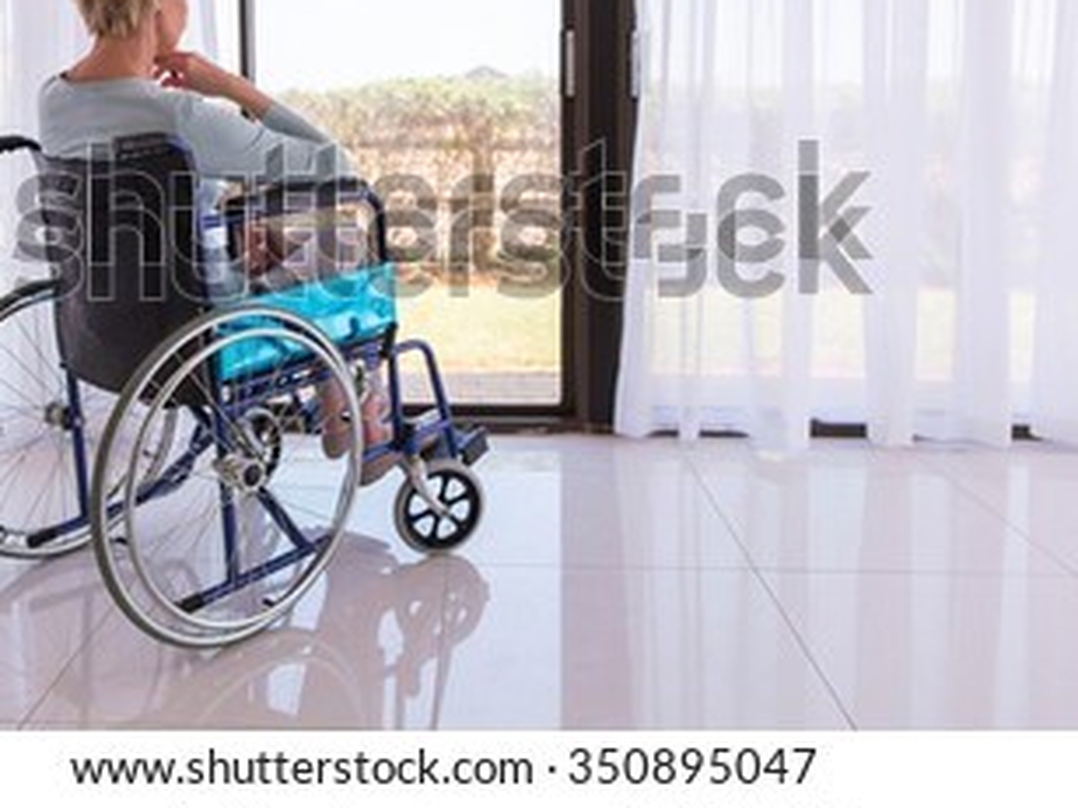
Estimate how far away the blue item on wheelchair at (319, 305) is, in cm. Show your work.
Endpoints: (221, 353), (396, 299)
Real size ≈ 35.6 cm
Size in pixels = √((396 - 221)² + (353 - 299)²) = 183 px
Focal length ≈ 1210 px
Depth = focal length × real size / size in pixels = 1210 × 35.6 / 183 = 235.4 cm
